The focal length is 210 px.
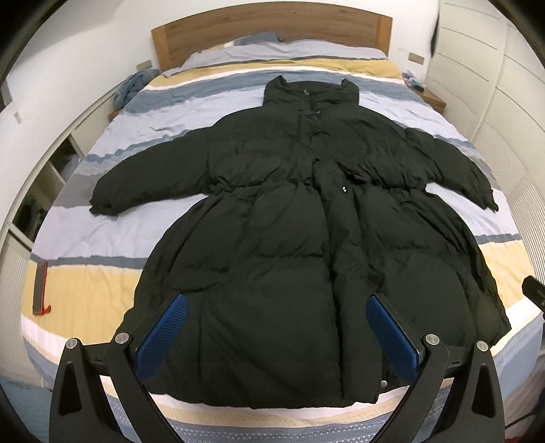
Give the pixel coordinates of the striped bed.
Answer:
[85, 245]

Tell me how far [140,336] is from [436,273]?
0.31 m

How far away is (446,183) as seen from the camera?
367mm

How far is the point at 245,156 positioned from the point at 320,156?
153 millimetres

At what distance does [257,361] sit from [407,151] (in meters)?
0.50

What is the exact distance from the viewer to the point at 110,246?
0.34 metres

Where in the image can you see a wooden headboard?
(272, 18)

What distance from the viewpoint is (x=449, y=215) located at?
11.59 inches

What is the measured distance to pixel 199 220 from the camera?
12.03 inches

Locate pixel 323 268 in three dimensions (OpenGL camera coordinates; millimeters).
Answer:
(56, -43, -244)

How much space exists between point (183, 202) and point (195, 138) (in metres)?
0.15

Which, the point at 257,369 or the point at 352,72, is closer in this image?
the point at 257,369

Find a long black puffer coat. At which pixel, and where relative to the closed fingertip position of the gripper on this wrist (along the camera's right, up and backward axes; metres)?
(290, 218), offset (0.018, 0.052, -0.146)

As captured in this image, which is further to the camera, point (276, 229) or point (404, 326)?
point (276, 229)

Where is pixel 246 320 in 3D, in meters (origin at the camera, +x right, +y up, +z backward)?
(-0.033, -0.098, -0.216)

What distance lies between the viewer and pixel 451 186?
363mm

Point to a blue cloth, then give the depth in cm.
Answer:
(133, 85), 104.5 cm

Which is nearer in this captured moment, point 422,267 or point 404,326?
point 404,326

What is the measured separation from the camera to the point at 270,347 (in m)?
0.20

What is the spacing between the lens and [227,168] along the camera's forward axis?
1.140 ft

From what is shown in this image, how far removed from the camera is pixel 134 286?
29.4 centimetres
